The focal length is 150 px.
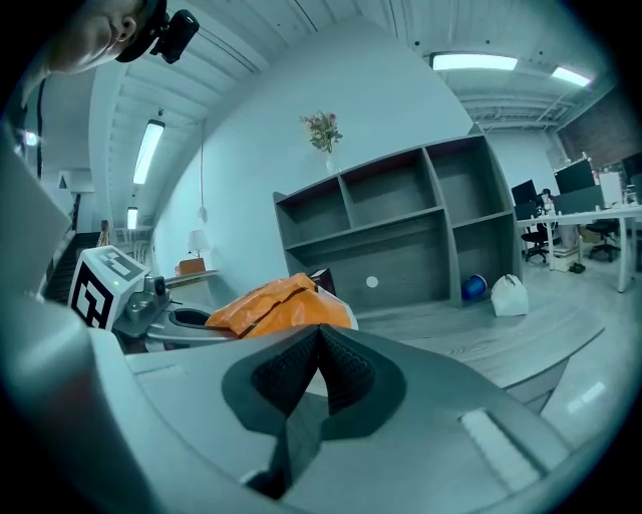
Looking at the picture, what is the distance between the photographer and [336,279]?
70.0cm

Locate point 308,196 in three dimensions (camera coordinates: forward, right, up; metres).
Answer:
(0.653, -0.058, 0.259)

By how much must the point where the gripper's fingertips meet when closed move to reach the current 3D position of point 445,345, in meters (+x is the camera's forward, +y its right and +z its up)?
(0.169, 0.312, -0.173)

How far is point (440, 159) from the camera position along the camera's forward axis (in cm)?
44.7

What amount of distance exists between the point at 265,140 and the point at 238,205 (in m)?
0.477

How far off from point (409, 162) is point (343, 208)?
1.089 feet

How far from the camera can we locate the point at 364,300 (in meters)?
0.653

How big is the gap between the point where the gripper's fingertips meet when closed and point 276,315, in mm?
52

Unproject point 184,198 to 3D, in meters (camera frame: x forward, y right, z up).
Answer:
(1.433, -1.703, 0.690)

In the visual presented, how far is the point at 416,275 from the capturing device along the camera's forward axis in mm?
550

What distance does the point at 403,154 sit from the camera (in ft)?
1.397

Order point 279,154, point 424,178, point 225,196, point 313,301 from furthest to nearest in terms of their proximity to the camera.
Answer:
point 225,196 → point 279,154 → point 424,178 → point 313,301

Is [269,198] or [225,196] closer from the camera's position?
[269,198]

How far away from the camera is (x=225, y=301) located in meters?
1.145

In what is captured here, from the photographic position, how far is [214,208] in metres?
1.112

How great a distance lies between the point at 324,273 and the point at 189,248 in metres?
1.217

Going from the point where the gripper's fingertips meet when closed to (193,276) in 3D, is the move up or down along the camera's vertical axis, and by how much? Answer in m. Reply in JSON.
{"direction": "down", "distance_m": 0.069}

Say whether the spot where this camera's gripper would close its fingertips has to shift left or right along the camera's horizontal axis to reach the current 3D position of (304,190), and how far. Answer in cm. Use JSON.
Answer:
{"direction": "left", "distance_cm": 6.3}

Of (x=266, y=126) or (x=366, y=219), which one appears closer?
(x=366, y=219)

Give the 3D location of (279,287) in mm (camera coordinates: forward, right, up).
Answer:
(157, -45, -36)

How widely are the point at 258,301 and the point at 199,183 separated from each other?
5.884ft

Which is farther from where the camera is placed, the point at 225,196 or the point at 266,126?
the point at 225,196

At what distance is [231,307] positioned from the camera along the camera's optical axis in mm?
146

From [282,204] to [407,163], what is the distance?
0.563 metres

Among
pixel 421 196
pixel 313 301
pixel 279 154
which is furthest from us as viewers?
pixel 279 154

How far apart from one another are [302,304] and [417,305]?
572mm

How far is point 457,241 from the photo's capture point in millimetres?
464
